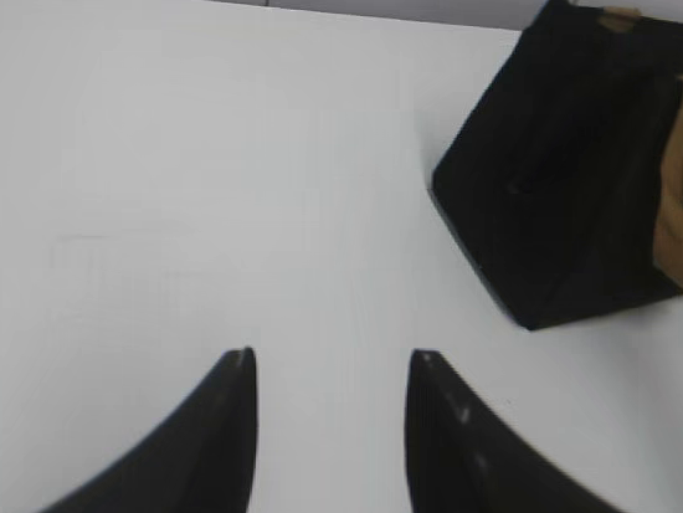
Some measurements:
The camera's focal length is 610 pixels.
[request] How far is the bag at [581, 188] away from the spot at pixel [196, 358]? No need to be exact. Write numbers in words.
[reply] Two hundred thirty-eight millimetres.
[request] How far is the spot at pixel [424, 481] from the spot at pixel [117, 118]? No need to be exact. Write numbers in words.
[reply] Four hundred thirty-eight millimetres.
[request] camera distance: the spot at pixel [284, 103] less than the bag at [581, 188]?
[reply] No.
[request] Estimate the distance that separates the spot at pixel [402, 348] and the spot at pixel [284, 103]. No need to be exact. Write numbers in words.
[reply] Two hundred fifty millimetres.
[request] Given the spot at pixel [117, 118] and the spot at pixel [342, 337], return the one farther from the camera.
[reply] The spot at pixel [117, 118].
